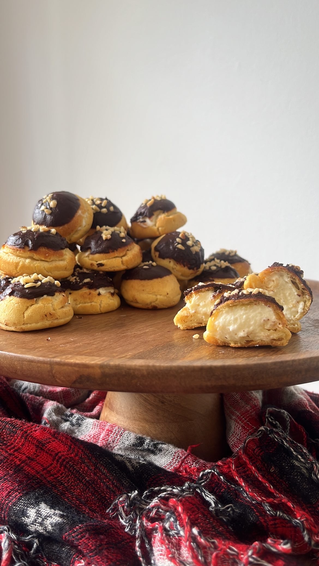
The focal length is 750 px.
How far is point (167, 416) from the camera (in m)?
0.64
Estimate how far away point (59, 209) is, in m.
0.66
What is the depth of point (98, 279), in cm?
66.8
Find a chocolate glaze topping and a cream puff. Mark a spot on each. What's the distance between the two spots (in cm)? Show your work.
Chocolate glaze topping: pixel (246, 297), depth ≈ 54.2 cm
Cream puff: pixel (247, 320), depth ≈ 54.0 cm
Gap across the image ≈ 1.7 cm
Depth gap = 54.2 − 54.0 = 0.2 cm
Distance = √(gap across the image² + depth gap²) = √(1.7² + 0.2²) = 1.7 cm
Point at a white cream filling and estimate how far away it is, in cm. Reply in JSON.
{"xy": [246, 323], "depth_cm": 54.0}
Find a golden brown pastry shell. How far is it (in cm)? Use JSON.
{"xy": [248, 342], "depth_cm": 54.1}
